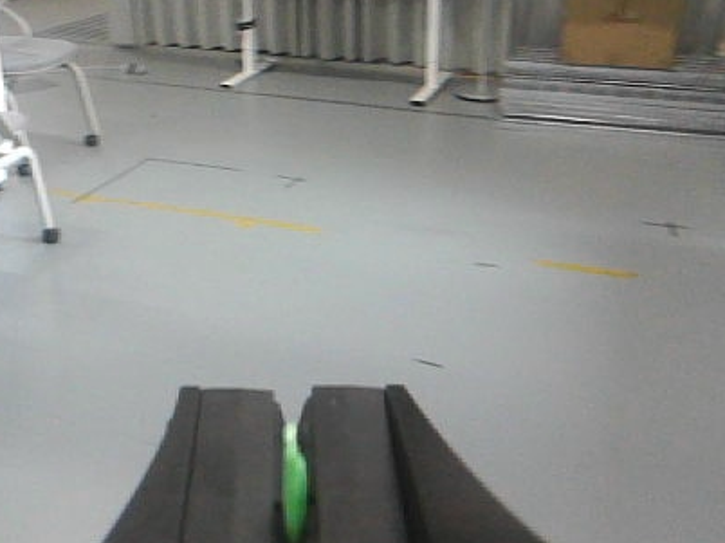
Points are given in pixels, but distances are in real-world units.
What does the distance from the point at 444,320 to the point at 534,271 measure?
426 millimetres

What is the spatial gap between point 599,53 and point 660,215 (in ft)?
4.425

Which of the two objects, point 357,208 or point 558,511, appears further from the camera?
point 357,208

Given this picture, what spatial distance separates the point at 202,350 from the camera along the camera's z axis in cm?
215.6

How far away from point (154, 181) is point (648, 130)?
2.147m

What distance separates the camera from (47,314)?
7.492 feet

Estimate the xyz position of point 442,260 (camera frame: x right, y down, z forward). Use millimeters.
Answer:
(236, -32, 2680)

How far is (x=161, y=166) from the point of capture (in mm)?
3387

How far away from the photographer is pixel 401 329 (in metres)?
2.286

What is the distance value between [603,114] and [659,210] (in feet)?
3.338

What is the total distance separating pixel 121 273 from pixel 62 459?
0.860 meters

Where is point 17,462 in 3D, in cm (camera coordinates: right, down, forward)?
(-68.1, 37.8, 174.5)

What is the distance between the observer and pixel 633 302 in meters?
2.479

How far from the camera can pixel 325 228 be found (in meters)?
2.881

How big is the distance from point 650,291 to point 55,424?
5.270 feet

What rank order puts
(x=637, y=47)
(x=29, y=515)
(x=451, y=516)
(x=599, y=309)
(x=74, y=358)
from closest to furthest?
(x=451, y=516)
(x=29, y=515)
(x=74, y=358)
(x=599, y=309)
(x=637, y=47)

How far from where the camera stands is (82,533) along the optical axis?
1575 mm

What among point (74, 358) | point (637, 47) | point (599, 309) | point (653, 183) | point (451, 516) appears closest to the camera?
point (451, 516)

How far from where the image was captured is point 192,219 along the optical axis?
290.9cm

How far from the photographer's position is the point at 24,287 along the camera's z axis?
2427 millimetres

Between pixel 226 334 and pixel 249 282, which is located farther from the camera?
pixel 249 282

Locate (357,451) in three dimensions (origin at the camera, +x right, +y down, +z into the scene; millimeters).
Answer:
(-1, 22, 108)
